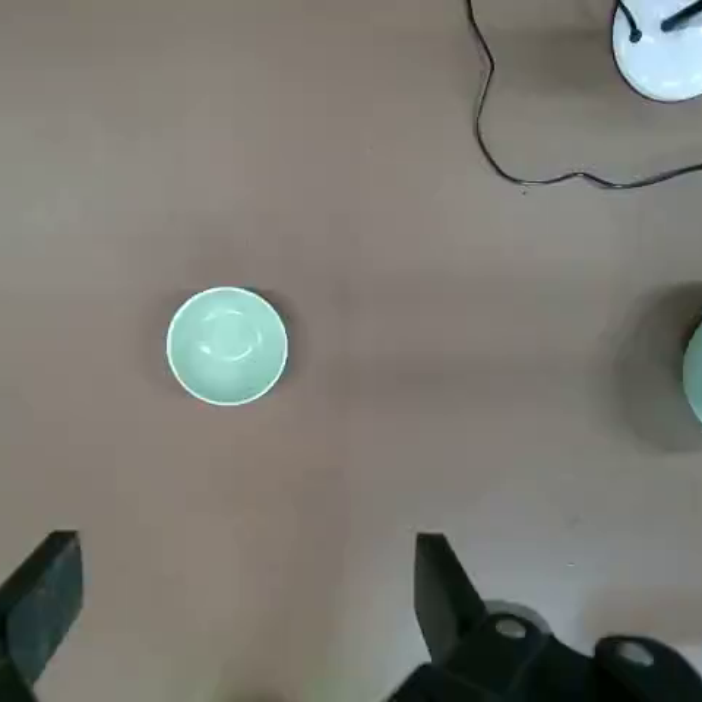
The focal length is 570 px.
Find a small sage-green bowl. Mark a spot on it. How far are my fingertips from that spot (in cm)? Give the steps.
Where the fingertips would meet: pixel (251, 543), depth ≈ 15.6 cm
Small sage-green bowl: pixel (228, 342), depth ≈ 59.9 cm
Ahead = object depth - fingertip depth = 59.9 - 15.6 = 44.3 cm
Right of the fingertips ≈ -4.7 cm
Down from the fingertips ≈ -6.8 cm
Straight-line distance = √(ahead² + right² + down²) = √(44.3² + (-4.7)² + (-6.8)²) = 45.1 cm
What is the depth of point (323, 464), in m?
0.652
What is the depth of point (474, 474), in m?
0.661
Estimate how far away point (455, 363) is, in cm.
63.4
